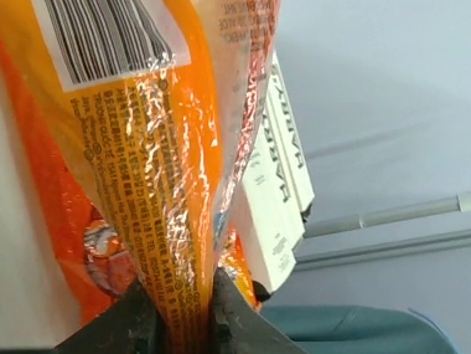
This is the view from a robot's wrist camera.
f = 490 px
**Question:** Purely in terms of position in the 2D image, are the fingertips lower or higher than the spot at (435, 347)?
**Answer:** higher

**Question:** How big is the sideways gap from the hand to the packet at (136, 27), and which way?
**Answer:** left 0.009 meters

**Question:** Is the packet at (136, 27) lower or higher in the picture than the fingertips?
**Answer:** higher

